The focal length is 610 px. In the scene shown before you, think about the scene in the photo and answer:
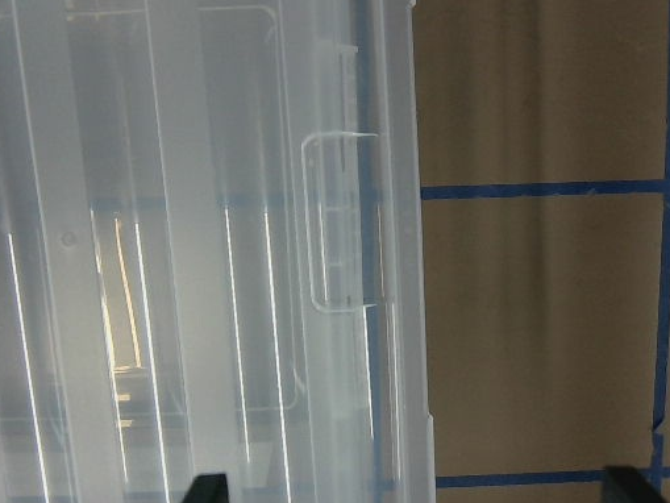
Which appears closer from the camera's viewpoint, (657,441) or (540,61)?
(540,61)

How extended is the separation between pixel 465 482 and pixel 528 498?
56 millimetres

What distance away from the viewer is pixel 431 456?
0.980 ft

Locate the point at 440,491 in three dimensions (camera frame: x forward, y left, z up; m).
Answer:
(0.503, -0.088, -0.202)

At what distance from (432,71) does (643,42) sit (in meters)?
0.16

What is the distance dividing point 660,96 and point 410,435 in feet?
1.10

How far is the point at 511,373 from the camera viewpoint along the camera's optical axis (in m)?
0.49

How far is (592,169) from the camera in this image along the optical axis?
0.46 meters

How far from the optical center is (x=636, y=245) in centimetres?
47.1

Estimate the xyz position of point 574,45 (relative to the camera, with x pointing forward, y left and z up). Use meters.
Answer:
(0.452, -0.181, 0.156)

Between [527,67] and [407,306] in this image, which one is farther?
[527,67]

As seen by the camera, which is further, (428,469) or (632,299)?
(632,299)

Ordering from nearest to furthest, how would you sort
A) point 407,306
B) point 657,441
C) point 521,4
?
point 407,306 → point 521,4 → point 657,441

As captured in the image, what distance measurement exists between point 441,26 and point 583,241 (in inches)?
7.84

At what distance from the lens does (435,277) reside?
478 mm

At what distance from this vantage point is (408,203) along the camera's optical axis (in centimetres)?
29.0

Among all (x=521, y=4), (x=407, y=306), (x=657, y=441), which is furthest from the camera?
(x=657, y=441)

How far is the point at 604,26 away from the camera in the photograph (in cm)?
44.9

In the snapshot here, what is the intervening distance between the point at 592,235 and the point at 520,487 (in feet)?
0.72

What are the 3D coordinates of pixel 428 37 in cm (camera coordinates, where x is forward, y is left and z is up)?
(45.5, -7.0, 16.0)

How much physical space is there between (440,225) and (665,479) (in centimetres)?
29.2

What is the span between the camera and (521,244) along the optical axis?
47.3 centimetres

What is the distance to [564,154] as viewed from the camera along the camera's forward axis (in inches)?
18.23
